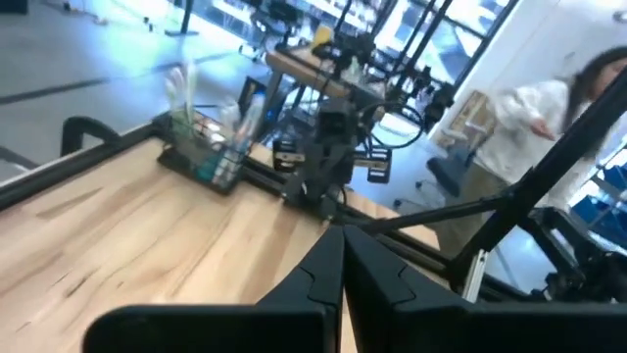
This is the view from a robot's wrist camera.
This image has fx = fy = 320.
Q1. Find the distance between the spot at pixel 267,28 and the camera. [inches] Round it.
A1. 169 in

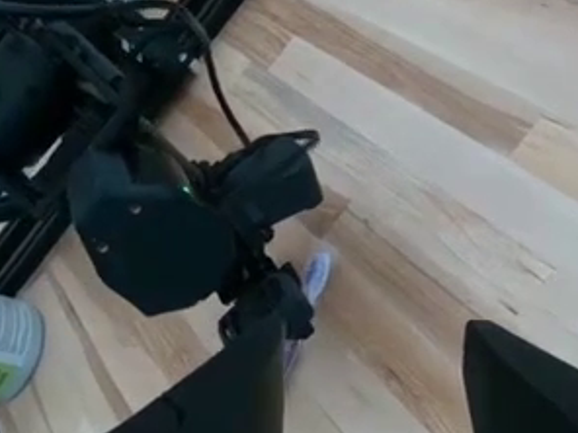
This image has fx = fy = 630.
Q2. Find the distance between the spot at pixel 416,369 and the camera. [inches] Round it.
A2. 17 in

